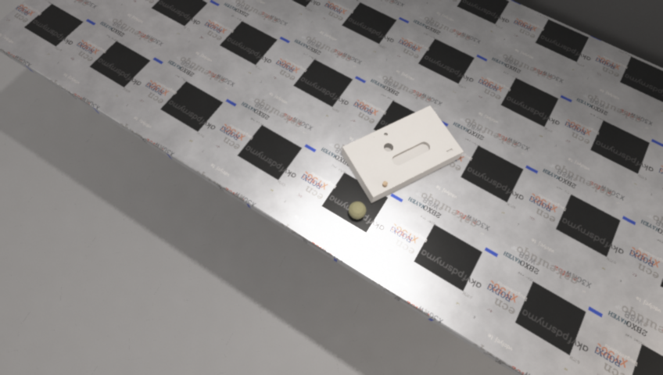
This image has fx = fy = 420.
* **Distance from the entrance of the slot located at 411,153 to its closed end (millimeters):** 9 mm
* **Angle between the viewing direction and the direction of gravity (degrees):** 22°
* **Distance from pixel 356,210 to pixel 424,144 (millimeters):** 192 mm
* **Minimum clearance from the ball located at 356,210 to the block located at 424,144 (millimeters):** 18 mm
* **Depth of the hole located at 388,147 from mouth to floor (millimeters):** 19 mm
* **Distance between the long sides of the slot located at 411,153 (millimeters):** 22 mm
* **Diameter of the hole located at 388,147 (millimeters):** 18 mm
